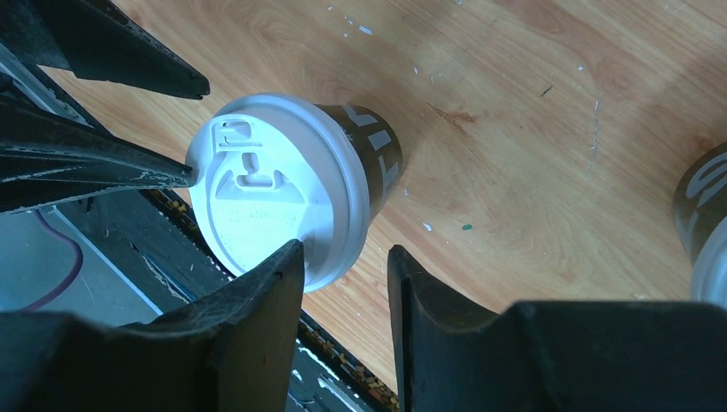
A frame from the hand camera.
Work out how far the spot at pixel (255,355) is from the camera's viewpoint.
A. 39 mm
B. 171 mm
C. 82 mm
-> C
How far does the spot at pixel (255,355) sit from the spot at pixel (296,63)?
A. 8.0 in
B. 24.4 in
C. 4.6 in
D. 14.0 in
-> A
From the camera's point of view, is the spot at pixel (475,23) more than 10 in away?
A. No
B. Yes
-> A
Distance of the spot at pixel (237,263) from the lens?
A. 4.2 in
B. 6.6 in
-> B
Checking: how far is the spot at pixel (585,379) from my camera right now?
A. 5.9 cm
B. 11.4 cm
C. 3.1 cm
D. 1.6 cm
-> C
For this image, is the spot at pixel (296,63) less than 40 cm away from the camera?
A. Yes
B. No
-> A
